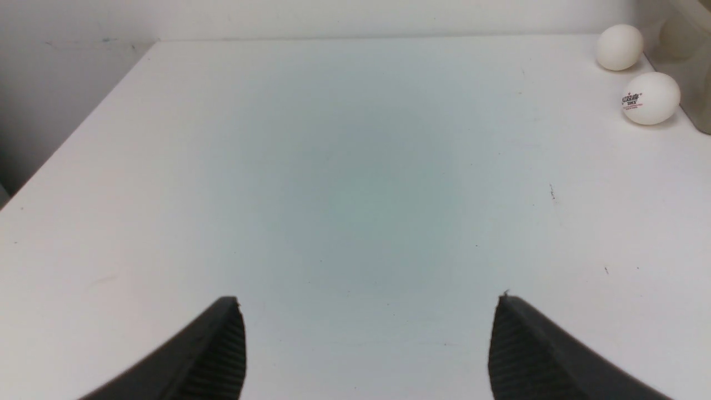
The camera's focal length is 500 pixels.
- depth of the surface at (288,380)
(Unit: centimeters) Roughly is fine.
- 26 cm.
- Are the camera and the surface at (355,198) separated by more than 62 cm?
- No.
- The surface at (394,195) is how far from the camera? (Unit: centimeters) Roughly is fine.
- 36 cm.
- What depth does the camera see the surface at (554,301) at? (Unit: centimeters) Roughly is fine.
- 29 cm.
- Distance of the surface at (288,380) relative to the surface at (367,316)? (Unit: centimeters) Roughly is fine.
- 6 cm.
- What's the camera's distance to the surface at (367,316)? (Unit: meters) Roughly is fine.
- 0.29 m.
